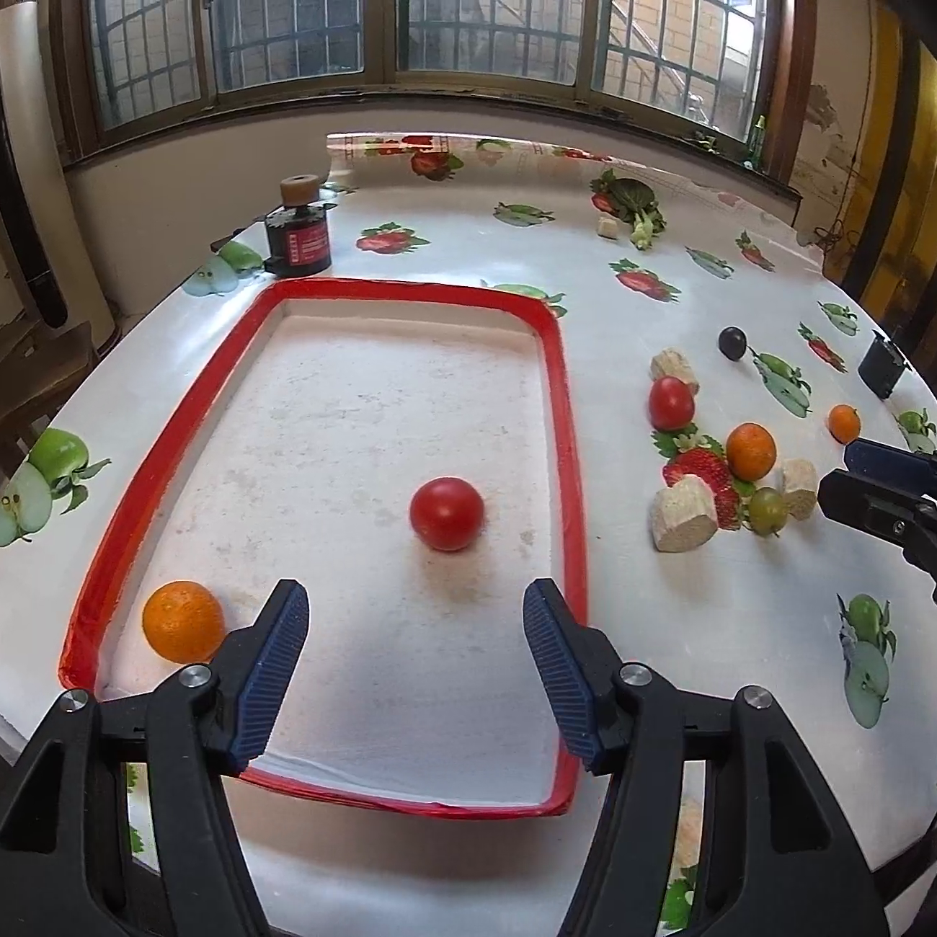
**For my depth test, please say which of the red label and the red-rimmed tray is the farther object.**
red label

**I need to know which of the orange and the red tomato is farther from the camera.**
red tomato

**Quick check: width of the red tomato? (Unit: cm) Number only.**
3.3

